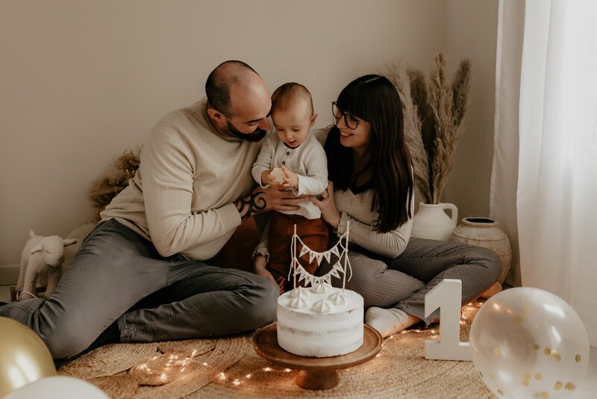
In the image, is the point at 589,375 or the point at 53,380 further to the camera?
the point at 589,375

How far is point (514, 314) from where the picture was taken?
1378mm

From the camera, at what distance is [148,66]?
9.23 ft

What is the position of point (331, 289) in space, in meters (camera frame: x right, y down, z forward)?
(0.09, 0.26, 1.65)

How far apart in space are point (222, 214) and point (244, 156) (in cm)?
24

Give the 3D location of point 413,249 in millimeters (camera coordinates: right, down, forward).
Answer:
(476, 205, 2381)

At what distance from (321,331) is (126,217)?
0.96m

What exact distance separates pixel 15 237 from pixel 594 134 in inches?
102

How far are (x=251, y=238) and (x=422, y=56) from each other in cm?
139

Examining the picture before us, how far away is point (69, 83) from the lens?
2.77 m

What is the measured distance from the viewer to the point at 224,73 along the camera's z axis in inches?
77.9

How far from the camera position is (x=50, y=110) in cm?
277

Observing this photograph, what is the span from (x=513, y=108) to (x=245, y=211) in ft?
4.08

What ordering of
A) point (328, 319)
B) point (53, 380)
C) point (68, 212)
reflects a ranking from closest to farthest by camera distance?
point (53, 380) < point (328, 319) < point (68, 212)

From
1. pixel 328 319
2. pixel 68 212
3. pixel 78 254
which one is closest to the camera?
pixel 328 319

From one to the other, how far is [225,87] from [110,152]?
1.12 meters

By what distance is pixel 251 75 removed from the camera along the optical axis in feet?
6.49

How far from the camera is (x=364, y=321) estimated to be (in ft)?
6.81

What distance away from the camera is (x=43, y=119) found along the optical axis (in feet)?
9.11

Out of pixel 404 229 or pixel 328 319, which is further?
pixel 404 229

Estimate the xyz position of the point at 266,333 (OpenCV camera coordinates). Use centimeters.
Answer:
(-9, 39, 166)

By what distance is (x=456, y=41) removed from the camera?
9.97 ft
